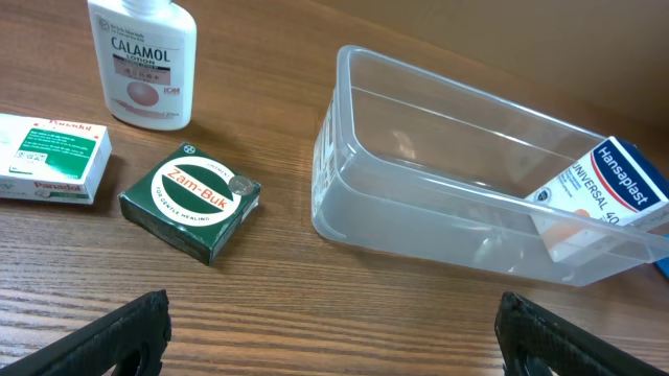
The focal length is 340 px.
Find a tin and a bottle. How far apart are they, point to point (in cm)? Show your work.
Tin: at (190, 202), depth ≈ 21.6 cm
Bottle: at (142, 57), depth ≈ 22.1 cm
Difference across the image ≈ 10.1 cm
Depth difference = 22.1 - 21.6 = 0.5 cm
Straight-line distance = sqrt(difference across the image^2 + depth difference^2) = sqrt(10.1^2 + 0.5^2) = 10.1 cm
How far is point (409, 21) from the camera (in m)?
0.582
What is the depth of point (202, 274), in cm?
21.6
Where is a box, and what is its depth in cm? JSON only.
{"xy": [607, 194], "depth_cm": 31.7}
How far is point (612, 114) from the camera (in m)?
0.747
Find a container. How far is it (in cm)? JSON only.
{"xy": [439, 188], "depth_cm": 20.6}
